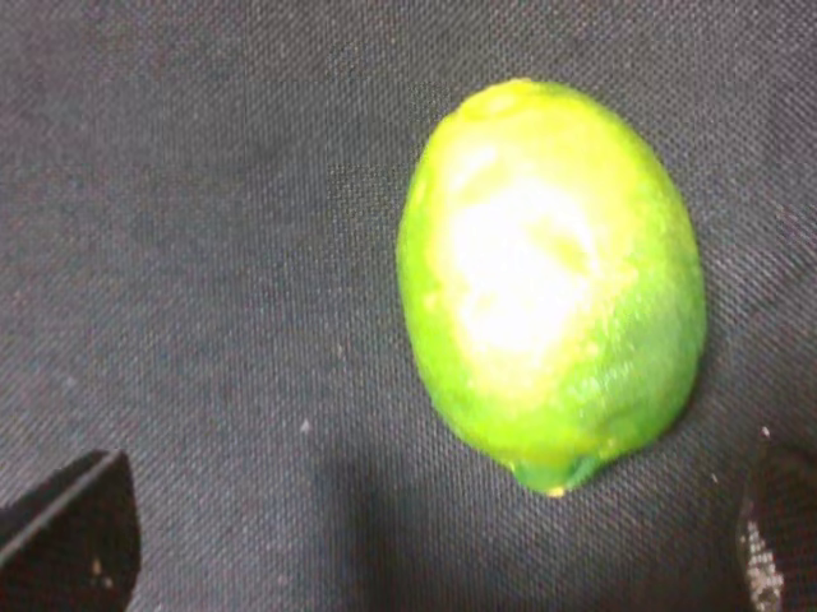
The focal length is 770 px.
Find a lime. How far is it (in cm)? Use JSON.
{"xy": [552, 277], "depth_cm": 14.1}
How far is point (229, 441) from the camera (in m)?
0.199
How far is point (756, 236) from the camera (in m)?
0.196
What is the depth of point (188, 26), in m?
0.206
